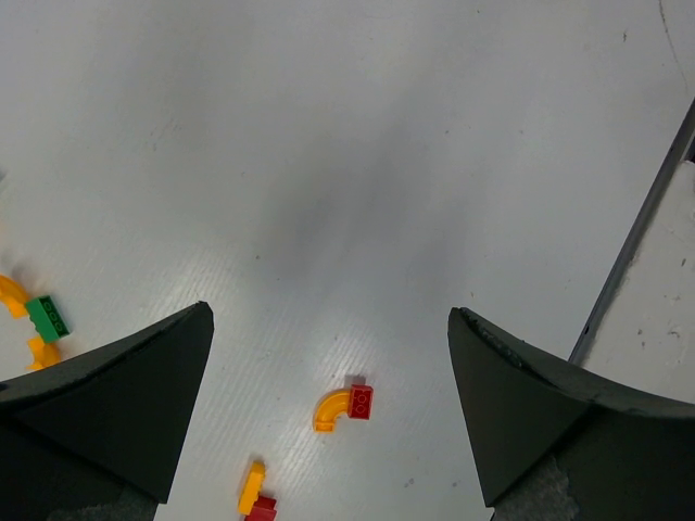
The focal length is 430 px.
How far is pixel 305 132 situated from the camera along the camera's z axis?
329 mm

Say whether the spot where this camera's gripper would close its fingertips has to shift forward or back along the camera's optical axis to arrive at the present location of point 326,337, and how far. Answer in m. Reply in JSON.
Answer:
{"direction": "forward", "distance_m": 0.186}

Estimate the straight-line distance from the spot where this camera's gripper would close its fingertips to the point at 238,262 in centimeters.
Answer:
19.0

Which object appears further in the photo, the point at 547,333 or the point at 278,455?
the point at 547,333

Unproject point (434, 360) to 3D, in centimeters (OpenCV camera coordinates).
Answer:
(7.4, 8.1, 35.2)

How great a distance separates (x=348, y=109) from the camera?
1.099ft

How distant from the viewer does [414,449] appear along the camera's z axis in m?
0.350

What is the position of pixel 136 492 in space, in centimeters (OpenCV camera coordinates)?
(-4.9, 5.4, 9.9)

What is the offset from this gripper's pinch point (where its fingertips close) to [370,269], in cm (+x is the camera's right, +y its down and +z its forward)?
(2.6, -1.2, 19.1)

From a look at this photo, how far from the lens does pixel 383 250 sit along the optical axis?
1.122 ft

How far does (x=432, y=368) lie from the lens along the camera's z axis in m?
0.351

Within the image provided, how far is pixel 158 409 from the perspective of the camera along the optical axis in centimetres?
10.9

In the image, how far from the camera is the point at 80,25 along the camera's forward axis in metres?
0.300

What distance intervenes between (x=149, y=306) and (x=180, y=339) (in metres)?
0.212

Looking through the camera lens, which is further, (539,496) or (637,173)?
(637,173)

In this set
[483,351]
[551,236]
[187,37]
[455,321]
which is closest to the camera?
[483,351]

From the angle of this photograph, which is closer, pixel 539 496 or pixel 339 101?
pixel 539 496

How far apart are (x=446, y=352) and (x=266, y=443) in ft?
0.531

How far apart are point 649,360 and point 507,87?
278 millimetres

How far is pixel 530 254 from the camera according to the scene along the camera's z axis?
36.5 centimetres

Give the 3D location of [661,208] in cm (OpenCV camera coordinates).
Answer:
(28.8, -5.0, 38.3)

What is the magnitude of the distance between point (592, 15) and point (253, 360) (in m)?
0.415

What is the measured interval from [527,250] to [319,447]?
239 mm

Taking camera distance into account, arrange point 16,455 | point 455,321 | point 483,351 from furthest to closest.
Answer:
1. point 455,321
2. point 483,351
3. point 16,455

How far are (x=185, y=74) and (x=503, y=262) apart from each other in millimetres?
293

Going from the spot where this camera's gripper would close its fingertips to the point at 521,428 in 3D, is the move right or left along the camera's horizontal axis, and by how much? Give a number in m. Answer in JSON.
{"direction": "right", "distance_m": 0.043}

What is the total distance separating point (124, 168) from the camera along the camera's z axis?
307 millimetres
